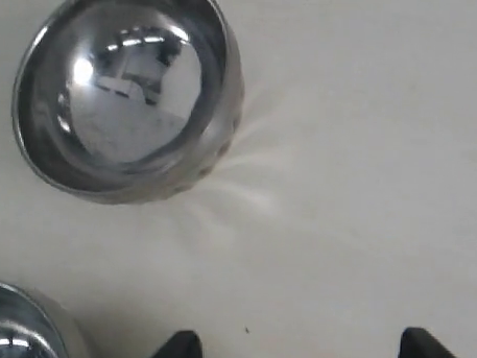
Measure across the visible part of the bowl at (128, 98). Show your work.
Actual size ≈ 13.4 cm
Edges: (13, 101), (241, 101)
Size in pixels = 241 - 13 = 228 px
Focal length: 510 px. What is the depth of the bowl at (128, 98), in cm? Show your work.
Depth = focal length · actual size / size in pixels = 510 · 13.4 / 228 = 30.0 cm
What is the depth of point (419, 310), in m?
0.27
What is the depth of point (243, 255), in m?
0.31
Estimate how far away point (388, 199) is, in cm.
29.1
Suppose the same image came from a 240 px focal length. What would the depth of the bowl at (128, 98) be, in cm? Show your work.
Depth = focal length · actual size / size in pixels = 240 · 13.4 / 228 = 14.1 cm
